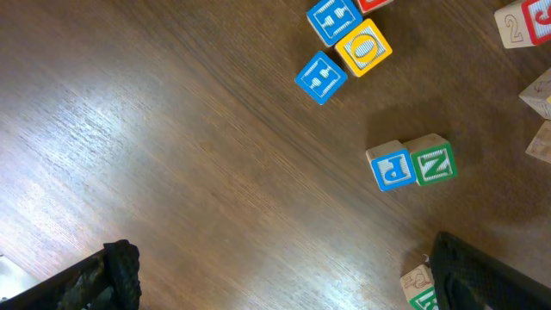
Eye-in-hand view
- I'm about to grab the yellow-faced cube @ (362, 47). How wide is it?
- Something like 0.031 m.
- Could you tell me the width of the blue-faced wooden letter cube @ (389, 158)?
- It's about 0.030 m across.
